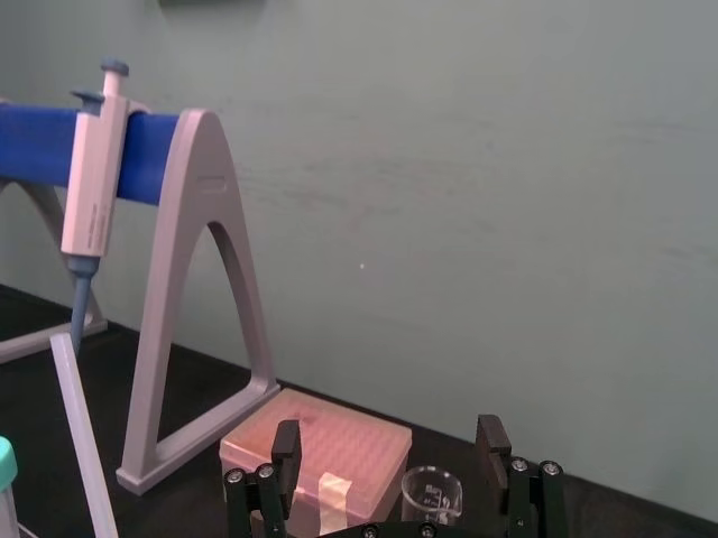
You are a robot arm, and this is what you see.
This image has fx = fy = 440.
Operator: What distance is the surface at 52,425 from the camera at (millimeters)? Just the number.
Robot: 390
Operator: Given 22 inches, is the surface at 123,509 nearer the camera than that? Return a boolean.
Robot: true
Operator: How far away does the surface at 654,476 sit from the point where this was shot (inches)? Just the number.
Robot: 24.0
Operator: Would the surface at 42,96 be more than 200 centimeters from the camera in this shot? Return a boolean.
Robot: false
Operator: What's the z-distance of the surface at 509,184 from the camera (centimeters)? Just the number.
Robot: 60.1
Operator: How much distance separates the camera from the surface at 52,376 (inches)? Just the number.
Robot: 18.2
